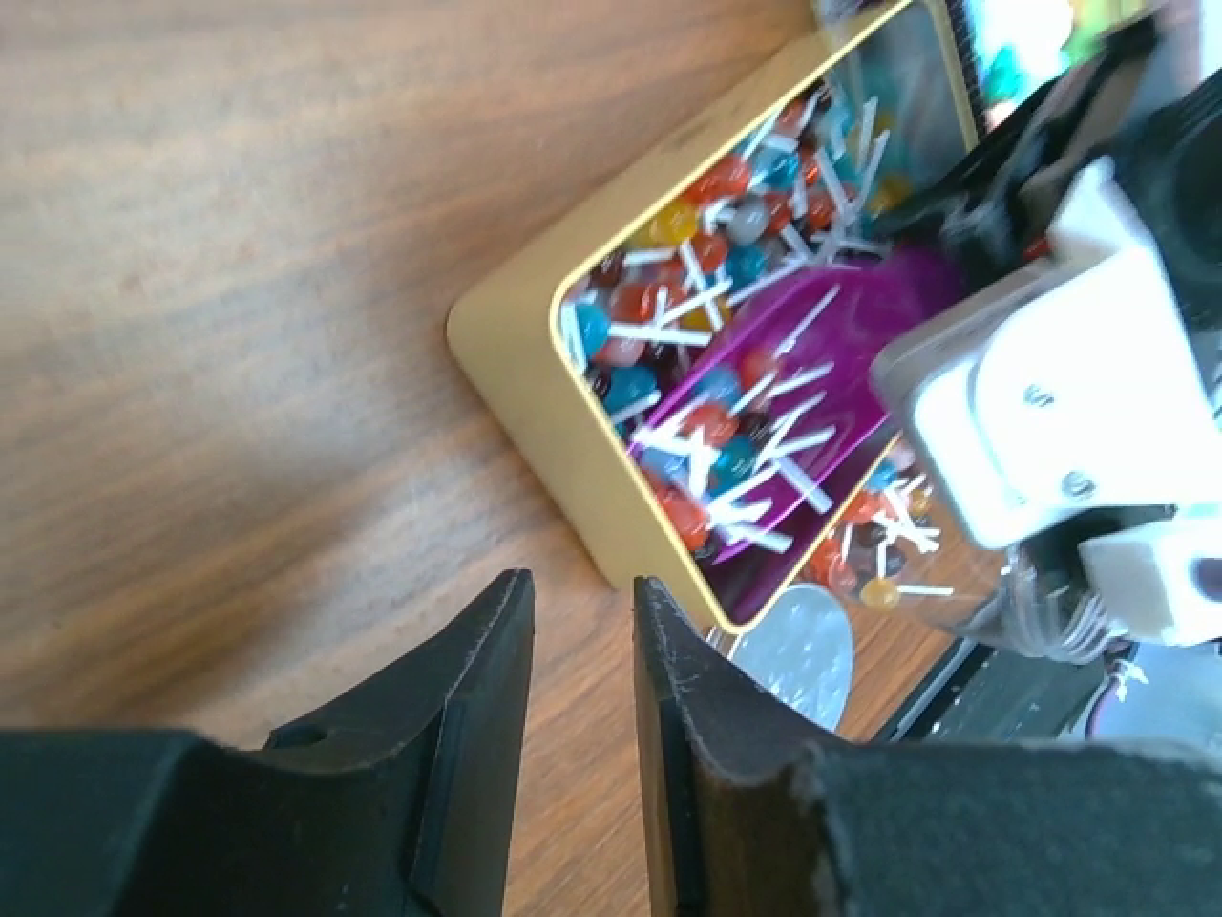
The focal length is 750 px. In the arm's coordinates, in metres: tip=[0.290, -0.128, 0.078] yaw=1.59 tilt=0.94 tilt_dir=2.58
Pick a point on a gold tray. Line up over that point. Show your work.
Gold tray: pixel (512, 363)
Going straight down, the gripper lands at: (436, 533)
Error right in the picture ≈ 0.007 m
Error up in the picture ≈ 0.045 m
Picture right, in the arm's axes = (cos(yaw), sin(yaw)) = (cos(1.59), sin(1.59)) = (-0.019, 1.000)
Picture up, in the arm's axes = (-sin(yaw), cos(yaw)) = (-1.000, -0.019)
Move = error right * picture right + error up * picture up = 0.007 * (-0.019, 1.000) + 0.045 * (-1.000, -0.019) = (-0.045, 0.006) m
New position = tip + move = (0.290, -0.128) + (-0.045, 0.006) = (0.245, -0.122) m
Distance to move = sqrt((-0.045)^2 + 0.006^2) = 0.045 m
Lined up to begin with (within 0.02 m)? 0.045 >= 0.02, so no
